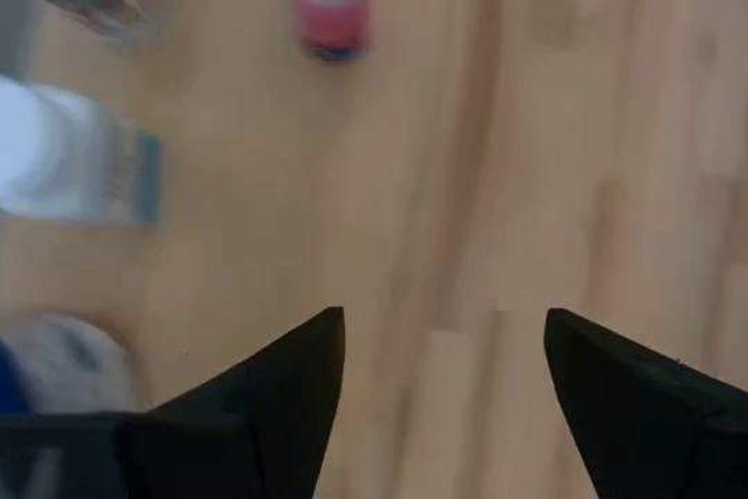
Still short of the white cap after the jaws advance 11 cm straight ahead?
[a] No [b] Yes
a
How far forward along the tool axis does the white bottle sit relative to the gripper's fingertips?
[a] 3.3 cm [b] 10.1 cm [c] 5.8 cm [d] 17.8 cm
c
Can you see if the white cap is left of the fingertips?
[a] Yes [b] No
a
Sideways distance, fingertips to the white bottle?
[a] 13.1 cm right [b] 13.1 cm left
b
